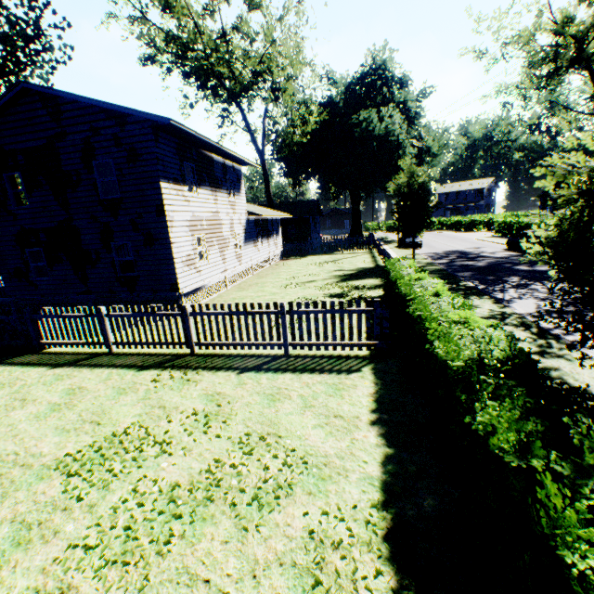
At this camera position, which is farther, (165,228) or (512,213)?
(512,213)

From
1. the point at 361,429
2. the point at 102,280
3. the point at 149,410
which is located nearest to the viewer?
the point at 361,429

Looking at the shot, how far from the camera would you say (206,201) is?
16.4 meters

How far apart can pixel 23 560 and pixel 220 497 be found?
2.44m

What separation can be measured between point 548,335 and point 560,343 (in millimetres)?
602

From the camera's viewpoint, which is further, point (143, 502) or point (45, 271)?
point (45, 271)

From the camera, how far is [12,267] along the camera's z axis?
50.2 ft

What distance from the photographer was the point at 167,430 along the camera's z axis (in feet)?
19.3

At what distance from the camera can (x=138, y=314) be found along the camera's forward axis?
9.73 meters

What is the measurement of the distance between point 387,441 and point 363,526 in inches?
64.7

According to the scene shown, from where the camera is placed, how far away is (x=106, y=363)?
941cm

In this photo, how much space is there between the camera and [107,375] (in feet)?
28.2

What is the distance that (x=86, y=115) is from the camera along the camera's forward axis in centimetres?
1249

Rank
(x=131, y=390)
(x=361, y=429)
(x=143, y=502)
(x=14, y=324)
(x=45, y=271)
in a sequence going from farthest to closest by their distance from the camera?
(x=45, y=271), (x=14, y=324), (x=131, y=390), (x=361, y=429), (x=143, y=502)

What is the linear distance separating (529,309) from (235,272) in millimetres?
15988

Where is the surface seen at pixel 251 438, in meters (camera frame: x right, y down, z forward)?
(-0.84, 2.66, 5.57)

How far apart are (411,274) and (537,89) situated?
33.4 metres

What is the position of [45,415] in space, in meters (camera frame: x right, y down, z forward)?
(-5.80, 2.73, 6.86)

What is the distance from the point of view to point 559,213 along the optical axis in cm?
572

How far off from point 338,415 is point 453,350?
2.61 meters

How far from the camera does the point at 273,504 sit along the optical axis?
423cm

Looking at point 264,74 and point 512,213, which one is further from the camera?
point 512,213

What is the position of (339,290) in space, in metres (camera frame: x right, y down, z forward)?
(2.33, -0.33, 16.36)
